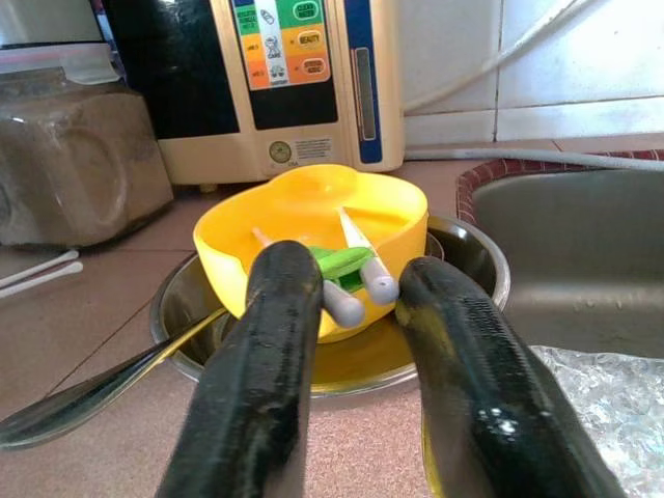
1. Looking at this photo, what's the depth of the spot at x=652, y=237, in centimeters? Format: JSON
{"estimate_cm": 38.9}
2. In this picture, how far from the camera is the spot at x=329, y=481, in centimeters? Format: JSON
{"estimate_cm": 13.4}
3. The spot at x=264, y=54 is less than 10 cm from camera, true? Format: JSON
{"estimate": false}
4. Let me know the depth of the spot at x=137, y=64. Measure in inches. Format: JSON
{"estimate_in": 13.6}
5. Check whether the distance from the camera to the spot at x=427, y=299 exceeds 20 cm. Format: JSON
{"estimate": false}
